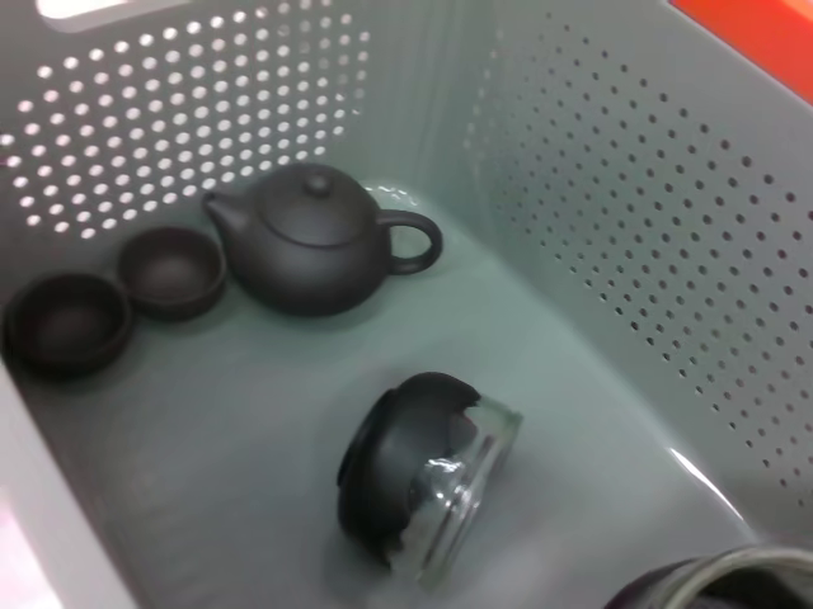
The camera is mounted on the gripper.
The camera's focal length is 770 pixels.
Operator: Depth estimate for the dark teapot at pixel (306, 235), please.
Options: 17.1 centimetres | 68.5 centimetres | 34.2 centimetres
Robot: 34.2 centimetres
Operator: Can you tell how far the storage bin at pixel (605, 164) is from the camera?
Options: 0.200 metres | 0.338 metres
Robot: 0.338 metres
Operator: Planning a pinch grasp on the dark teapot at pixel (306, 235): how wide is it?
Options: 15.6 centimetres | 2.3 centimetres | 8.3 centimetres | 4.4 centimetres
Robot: 8.3 centimetres
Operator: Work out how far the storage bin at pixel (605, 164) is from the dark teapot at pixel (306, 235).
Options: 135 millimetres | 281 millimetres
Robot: 135 millimetres
